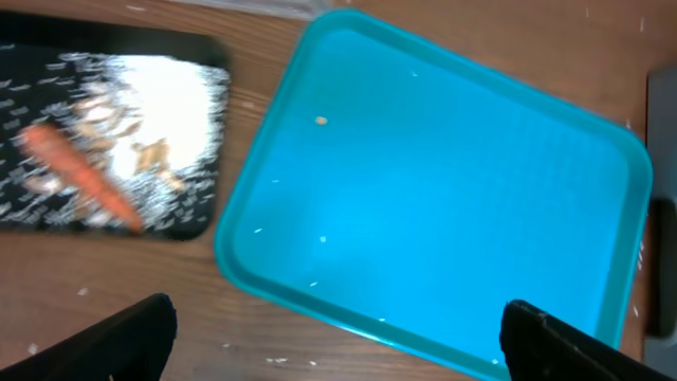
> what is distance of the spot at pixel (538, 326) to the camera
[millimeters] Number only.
79
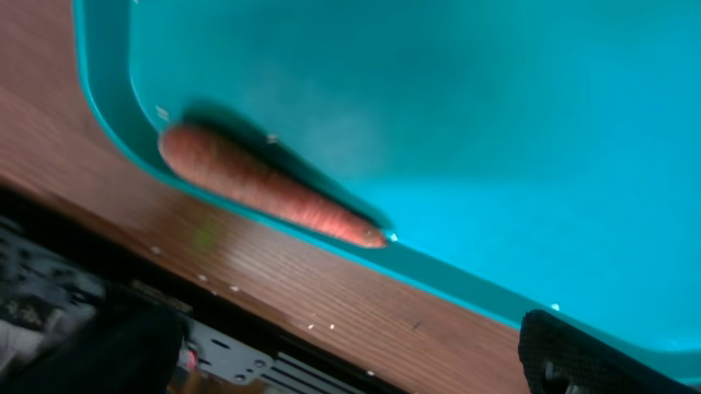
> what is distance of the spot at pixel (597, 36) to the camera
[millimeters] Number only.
132
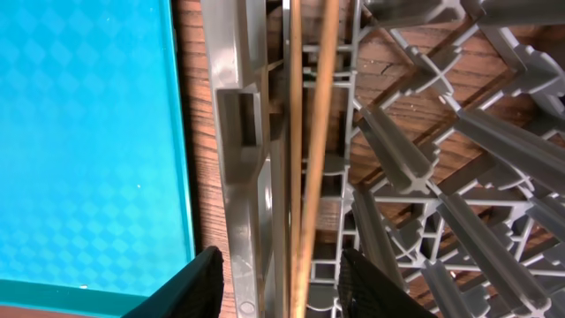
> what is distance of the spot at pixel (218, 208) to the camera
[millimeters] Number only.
218
